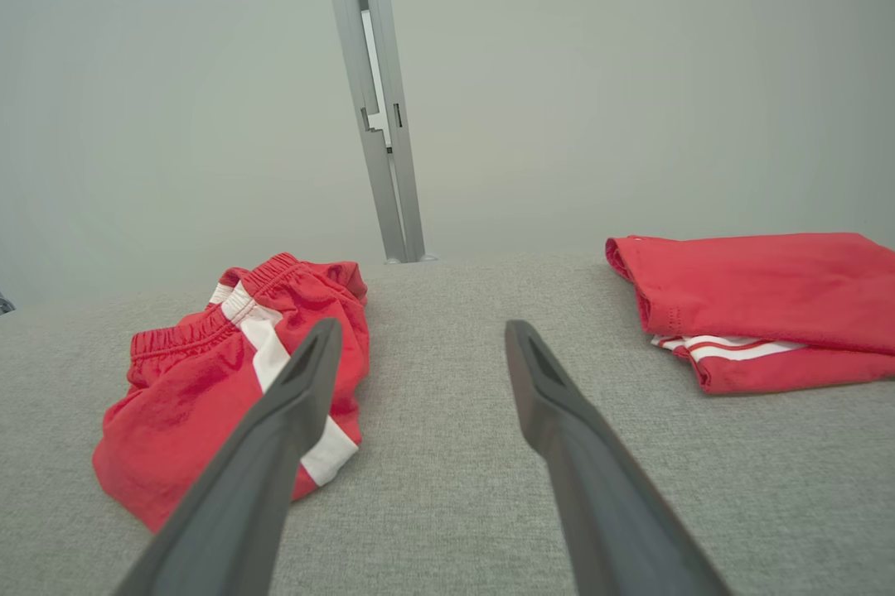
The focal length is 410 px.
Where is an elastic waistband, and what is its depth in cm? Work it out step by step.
Pixel: (210, 328)
Opposite edges: (141, 358), (282, 278)
Size in the image = sqrt((282 - 141)^2 + (358 - 278)^2) = 162 px
Real size ≈ 9.9 cm
Distance = focal length * real size / size in the image = 410 * 9.9 / 162 = 25.1 cm
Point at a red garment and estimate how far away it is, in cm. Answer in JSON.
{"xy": [206, 362], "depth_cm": 23.3}
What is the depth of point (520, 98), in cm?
60.6
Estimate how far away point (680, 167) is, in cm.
62.6
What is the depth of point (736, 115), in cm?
58.0
